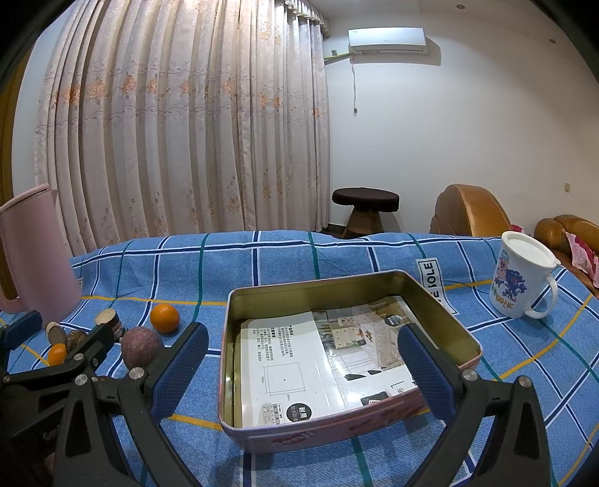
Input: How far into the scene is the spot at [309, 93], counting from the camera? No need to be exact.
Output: 174 cm
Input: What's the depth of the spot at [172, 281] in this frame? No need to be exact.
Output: 29 cm
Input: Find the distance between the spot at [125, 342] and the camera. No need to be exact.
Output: 15 cm
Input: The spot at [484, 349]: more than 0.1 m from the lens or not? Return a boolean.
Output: true
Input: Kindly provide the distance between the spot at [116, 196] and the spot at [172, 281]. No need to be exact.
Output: 83 cm
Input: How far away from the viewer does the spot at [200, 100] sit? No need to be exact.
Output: 94 cm
